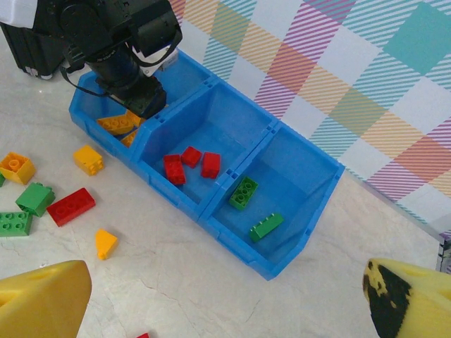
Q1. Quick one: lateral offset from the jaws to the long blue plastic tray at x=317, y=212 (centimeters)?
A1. Right 15.1 cm.

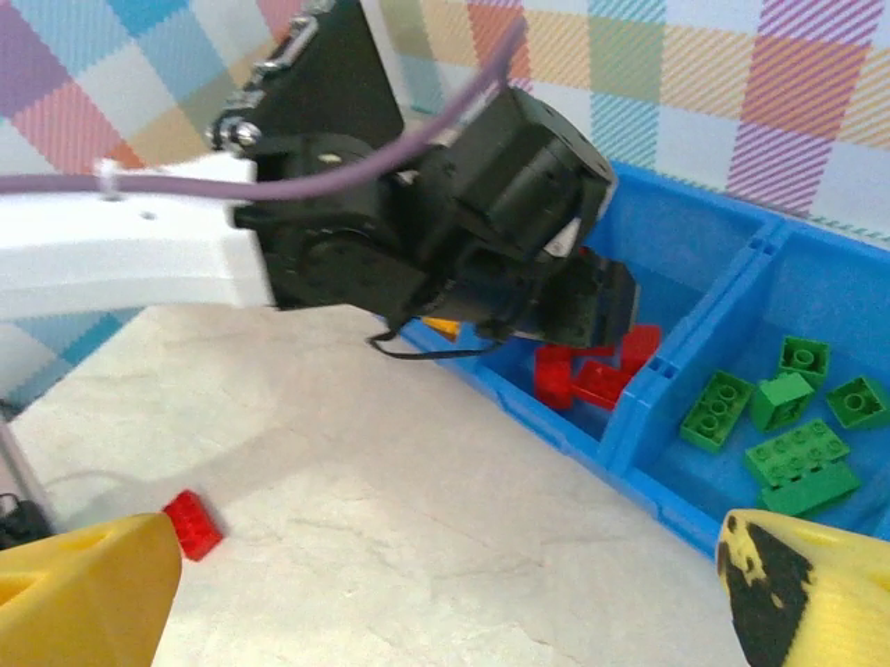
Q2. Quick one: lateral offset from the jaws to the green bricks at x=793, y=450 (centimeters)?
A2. Right 26.5 cm.

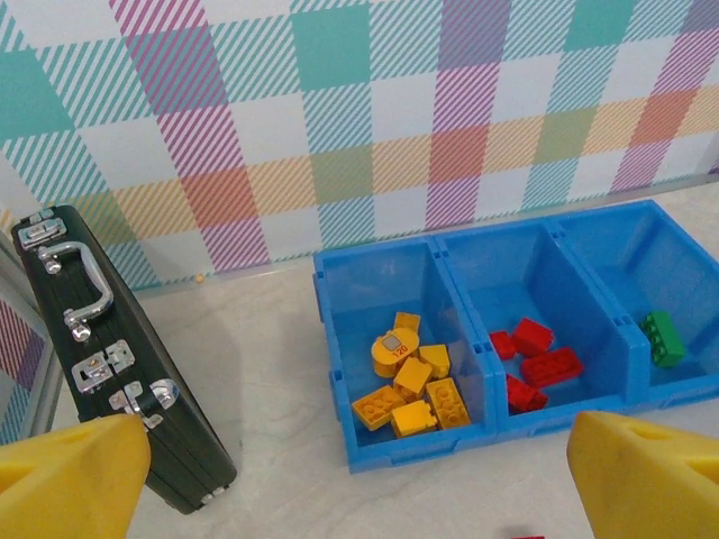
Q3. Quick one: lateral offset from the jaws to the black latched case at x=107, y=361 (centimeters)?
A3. Left 18.5 cm.

